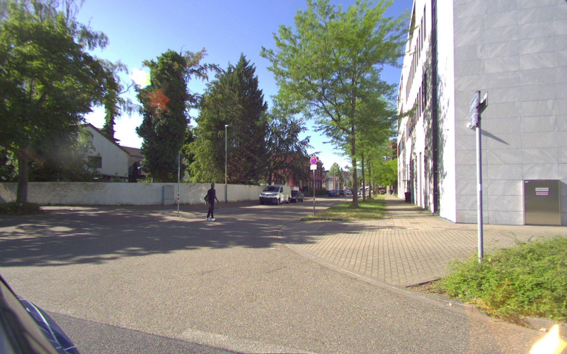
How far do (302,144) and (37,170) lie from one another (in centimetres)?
2674

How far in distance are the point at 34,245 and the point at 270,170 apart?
2921cm

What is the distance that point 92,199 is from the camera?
19.9 m

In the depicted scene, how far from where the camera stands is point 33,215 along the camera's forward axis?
1463cm

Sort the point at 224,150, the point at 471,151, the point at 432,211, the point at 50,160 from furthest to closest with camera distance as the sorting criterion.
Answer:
the point at 224,150
the point at 50,160
the point at 432,211
the point at 471,151

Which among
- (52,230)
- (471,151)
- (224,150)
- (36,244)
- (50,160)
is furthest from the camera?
(224,150)

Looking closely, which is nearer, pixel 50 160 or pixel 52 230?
pixel 52 230

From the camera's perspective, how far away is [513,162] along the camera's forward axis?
11.4m

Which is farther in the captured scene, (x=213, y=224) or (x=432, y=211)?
(x=432, y=211)

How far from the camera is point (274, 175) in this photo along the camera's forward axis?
36.6 meters

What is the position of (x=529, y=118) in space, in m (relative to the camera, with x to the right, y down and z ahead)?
(9.56, -2.15, 11.24)

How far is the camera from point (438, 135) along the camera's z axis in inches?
681

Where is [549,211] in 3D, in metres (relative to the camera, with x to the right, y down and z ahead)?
(9.97, 1.27, 10.87)

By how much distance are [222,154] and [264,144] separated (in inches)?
210

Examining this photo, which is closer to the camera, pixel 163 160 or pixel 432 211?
pixel 432 211

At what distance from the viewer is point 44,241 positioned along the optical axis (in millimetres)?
8411

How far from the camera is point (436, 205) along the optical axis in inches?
679

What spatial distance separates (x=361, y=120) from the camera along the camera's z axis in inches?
642

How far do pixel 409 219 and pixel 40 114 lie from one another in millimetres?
17209

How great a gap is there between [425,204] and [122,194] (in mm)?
21339

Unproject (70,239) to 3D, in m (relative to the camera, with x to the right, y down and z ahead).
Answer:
(-6.20, 1.84, 8.74)

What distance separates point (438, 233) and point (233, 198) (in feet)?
72.0

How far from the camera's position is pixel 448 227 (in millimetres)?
10673
